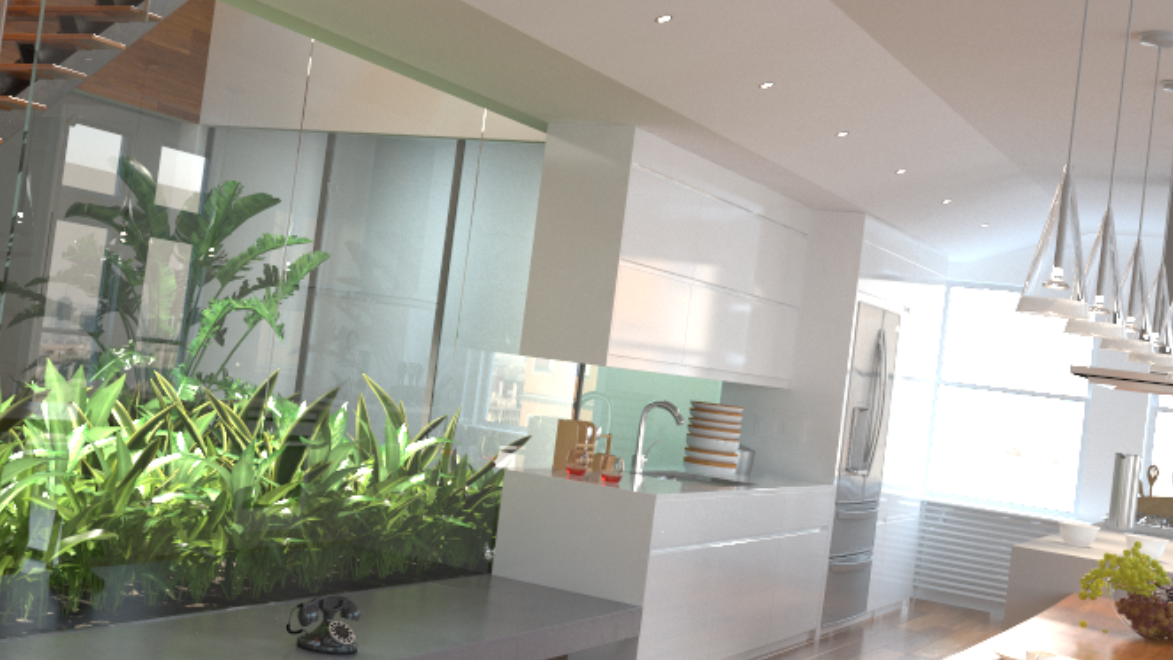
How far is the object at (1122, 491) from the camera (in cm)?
725.0
